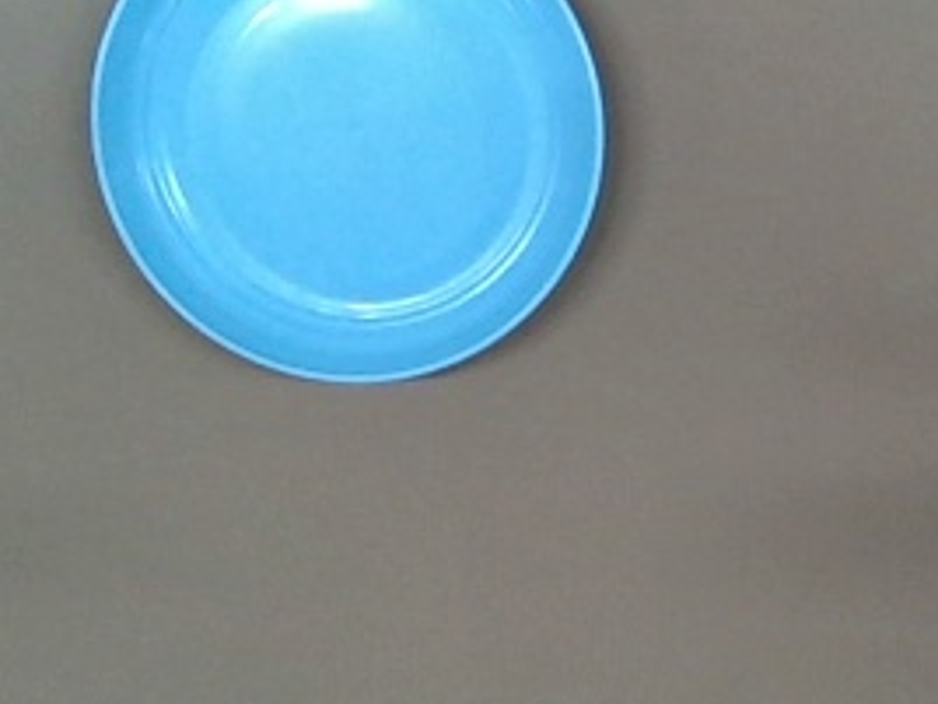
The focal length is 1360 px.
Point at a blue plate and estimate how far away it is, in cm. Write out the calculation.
Pixel: (348, 89)
Edge pixels: (92, 126), (603, 126)
Span in pixels = 603 - 92 = 511 px
True span ≈ 20.1 cm
Distance = focal length * true span / span in pixels = 1360 * 20.1 / 511 = 53.5 cm
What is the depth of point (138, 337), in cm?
56.7
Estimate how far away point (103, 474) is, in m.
0.579
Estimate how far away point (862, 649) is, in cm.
60.2
